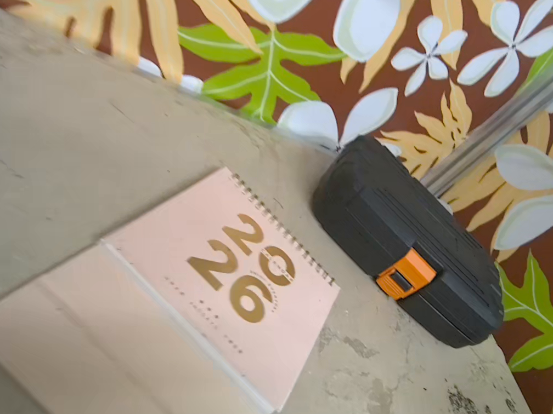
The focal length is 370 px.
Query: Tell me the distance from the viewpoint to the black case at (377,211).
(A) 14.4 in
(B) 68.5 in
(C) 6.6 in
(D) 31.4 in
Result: A
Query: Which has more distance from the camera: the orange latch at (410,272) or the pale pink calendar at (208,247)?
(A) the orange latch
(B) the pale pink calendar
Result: A
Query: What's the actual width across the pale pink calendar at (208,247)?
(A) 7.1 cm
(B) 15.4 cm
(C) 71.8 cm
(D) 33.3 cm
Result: B
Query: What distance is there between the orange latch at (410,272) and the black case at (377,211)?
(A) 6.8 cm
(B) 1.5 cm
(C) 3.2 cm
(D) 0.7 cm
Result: A
